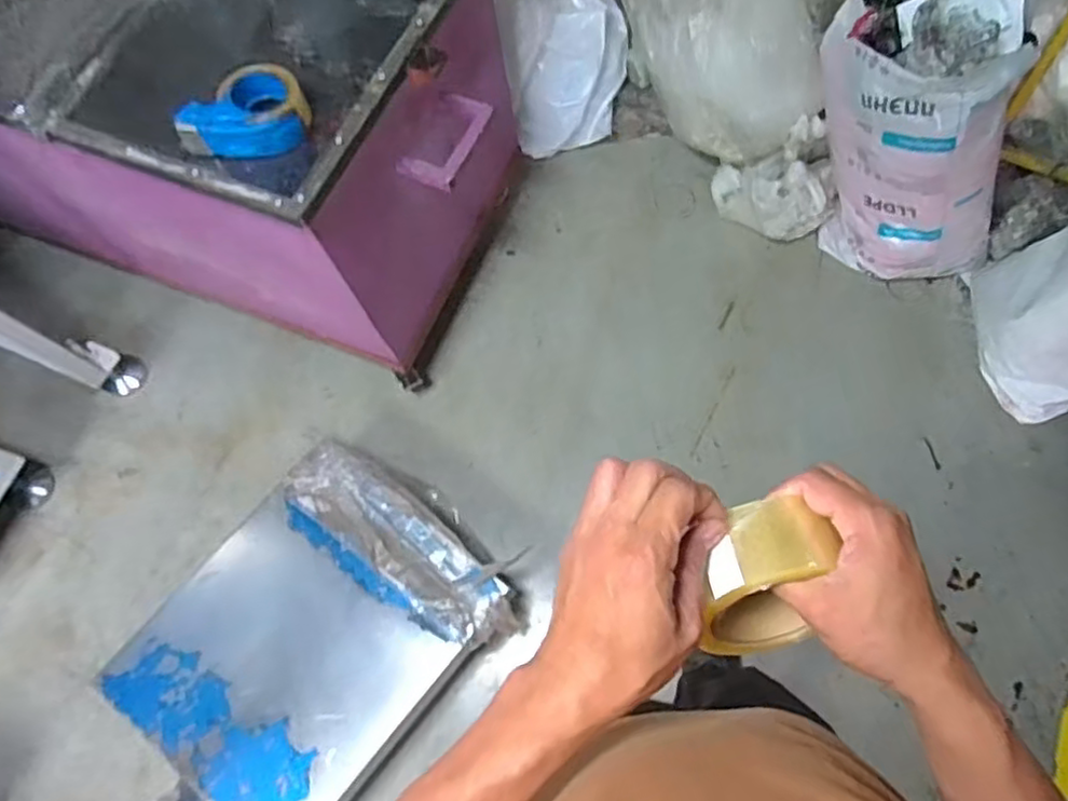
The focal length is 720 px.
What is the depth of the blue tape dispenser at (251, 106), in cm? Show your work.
Endpoints: (173, 116), (312, 116)
Actual size: about 19.5 cm
Size in the image = 312 - 173 = 139 px
Depth = focal length * actual size / size in the image = 720 * 19.5 / 139 = 101.0 cm
